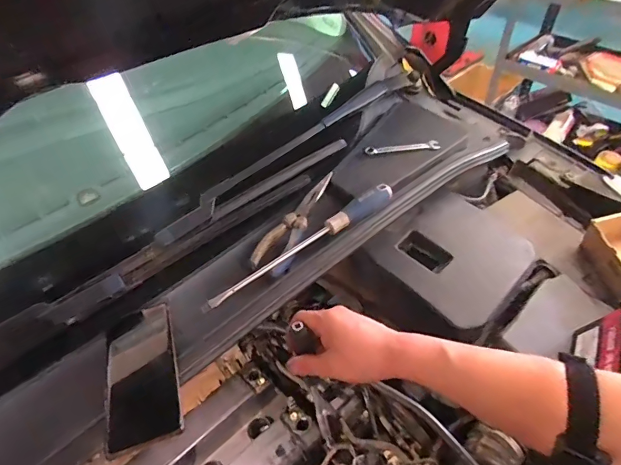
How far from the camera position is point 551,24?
2.319 m

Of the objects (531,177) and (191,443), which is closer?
(191,443)

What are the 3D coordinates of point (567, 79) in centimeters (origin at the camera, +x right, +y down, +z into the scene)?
(116.9, -69.9, 197.5)

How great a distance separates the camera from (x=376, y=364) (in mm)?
415

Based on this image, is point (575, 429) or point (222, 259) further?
point (222, 259)

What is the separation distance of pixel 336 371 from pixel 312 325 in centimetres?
5.4

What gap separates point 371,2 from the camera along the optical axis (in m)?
0.985

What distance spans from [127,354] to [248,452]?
215 millimetres

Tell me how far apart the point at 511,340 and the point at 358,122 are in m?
0.463

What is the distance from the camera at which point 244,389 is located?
637 millimetres

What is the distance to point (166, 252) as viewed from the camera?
0.529 metres

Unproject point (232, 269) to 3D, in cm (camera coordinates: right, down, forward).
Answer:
(-10.9, 5.0, 57.0)

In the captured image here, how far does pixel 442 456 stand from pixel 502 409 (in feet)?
0.710

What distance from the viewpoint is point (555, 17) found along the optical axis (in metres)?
2.231

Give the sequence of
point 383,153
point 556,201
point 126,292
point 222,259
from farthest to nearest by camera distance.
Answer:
point 556,201 > point 383,153 > point 222,259 > point 126,292

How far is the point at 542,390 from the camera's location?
0.358 m

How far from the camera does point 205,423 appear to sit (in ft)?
1.989

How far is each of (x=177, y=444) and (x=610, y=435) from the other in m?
0.507

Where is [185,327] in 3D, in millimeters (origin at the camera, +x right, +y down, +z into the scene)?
(-160, 121, 525)

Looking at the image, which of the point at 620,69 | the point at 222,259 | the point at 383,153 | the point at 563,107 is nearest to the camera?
the point at 222,259

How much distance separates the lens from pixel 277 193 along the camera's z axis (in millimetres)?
623

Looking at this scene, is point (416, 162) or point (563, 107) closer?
point (416, 162)

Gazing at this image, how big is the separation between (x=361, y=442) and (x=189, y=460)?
0.245 metres
